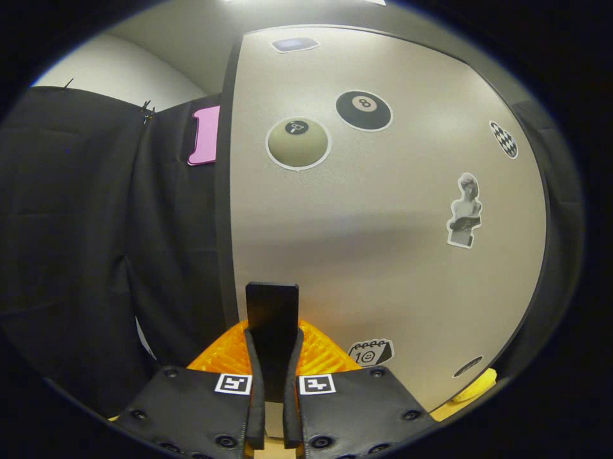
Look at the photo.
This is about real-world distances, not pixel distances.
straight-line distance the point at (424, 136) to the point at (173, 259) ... 0.546 metres
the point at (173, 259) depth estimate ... 0.422 metres
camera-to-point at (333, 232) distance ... 0.139 metres
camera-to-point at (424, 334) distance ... 0.141 metres
